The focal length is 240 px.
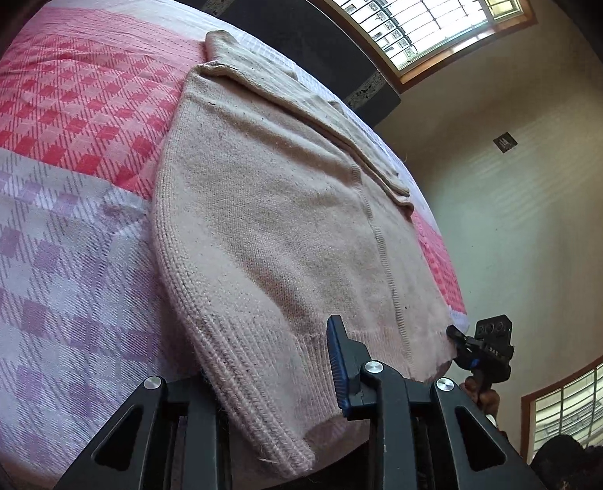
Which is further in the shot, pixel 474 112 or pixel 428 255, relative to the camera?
pixel 474 112

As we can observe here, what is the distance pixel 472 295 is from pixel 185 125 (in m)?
1.800

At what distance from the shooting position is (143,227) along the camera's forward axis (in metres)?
0.096

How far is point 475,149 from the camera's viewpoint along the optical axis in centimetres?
145.9

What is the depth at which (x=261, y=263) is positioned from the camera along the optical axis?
0.435ft

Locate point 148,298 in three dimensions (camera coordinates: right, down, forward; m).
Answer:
(-0.065, 0.022, 0.085)

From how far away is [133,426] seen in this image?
4.3 cm

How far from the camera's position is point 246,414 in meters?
0.061

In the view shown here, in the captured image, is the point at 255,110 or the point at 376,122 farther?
the point at 376,122

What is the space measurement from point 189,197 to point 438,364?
349mm

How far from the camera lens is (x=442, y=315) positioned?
13.77 inches

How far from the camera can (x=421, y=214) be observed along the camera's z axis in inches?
25.85

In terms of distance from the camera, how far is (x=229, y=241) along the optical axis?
12.4 cm

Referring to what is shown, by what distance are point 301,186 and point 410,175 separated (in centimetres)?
85.9

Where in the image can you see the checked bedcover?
(64, 228)

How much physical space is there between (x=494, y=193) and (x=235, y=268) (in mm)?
1951

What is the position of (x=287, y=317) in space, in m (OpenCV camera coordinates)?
(-0.008, 0.039, 0.127)

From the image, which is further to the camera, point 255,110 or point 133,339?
point 255,110
